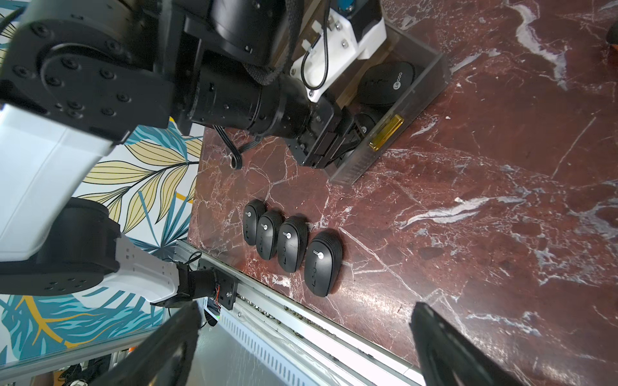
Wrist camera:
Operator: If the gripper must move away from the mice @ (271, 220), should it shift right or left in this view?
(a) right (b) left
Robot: (a)
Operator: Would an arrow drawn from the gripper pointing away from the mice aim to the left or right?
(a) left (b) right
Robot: (b)
